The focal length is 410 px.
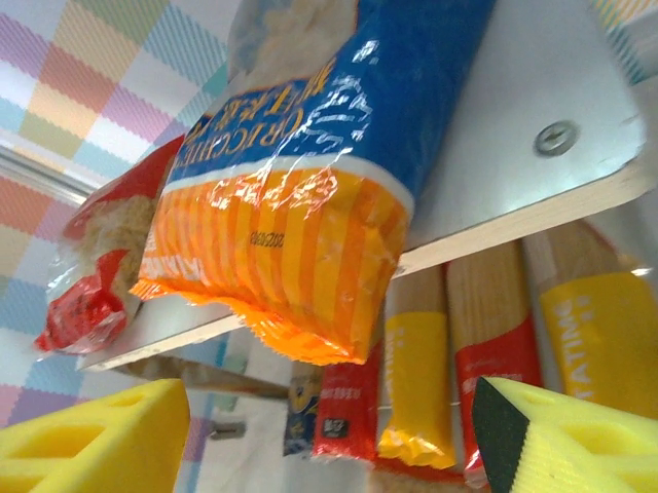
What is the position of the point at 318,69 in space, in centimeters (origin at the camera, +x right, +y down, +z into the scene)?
(-0.2, -6.7, 15.1)

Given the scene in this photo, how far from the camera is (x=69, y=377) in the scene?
736 millimetres

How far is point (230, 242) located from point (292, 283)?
0.034 m

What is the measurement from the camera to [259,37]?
0.682 ft

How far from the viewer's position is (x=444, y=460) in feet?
1.184

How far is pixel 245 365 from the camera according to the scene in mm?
820

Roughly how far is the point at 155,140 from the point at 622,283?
2.186 feet

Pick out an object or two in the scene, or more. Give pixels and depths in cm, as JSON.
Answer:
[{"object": "corner screw", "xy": [558, 138], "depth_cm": 11.9}]

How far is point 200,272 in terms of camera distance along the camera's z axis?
0.536 ft

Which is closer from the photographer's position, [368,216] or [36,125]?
[368,216]

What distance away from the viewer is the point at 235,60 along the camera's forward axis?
0.724 ft

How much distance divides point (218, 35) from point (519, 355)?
48.5 cm

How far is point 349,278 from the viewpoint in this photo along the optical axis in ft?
0.351

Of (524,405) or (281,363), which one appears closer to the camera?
(524,405)

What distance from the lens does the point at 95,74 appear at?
56.7cm

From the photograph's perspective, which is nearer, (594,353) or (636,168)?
(636,168)

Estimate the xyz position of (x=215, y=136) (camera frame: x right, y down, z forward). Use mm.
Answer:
(-47, -48, 173)

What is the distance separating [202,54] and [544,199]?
51.8 cm
